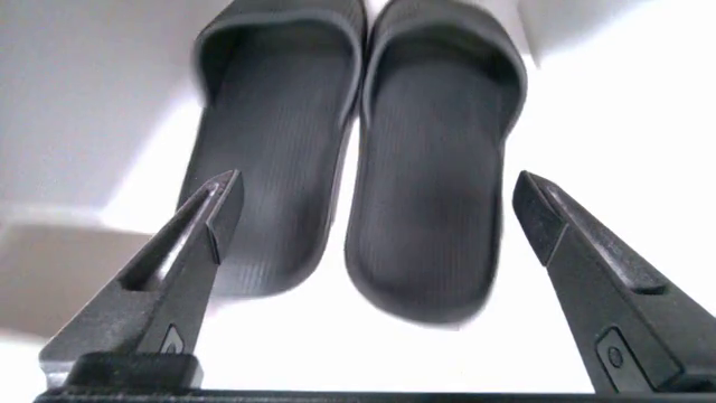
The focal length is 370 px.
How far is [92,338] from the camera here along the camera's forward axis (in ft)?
0.21

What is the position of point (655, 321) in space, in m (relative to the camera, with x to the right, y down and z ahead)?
(0.056, 0.023, 0.068)

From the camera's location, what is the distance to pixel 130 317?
0.218ft

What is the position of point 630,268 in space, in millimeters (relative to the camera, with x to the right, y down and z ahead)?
(60, 15, 79)

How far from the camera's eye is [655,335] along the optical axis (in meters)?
0.07

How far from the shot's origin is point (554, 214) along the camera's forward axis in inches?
3.87

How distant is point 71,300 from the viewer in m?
0.15

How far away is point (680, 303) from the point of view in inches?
2.83

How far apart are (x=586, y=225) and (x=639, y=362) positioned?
0.03 meters

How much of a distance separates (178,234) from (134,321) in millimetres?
25

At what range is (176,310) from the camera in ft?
0.25

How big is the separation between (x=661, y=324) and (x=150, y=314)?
9.6 cm

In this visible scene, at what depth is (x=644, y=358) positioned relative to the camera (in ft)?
0.23

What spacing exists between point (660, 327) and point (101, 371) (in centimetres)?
9.7
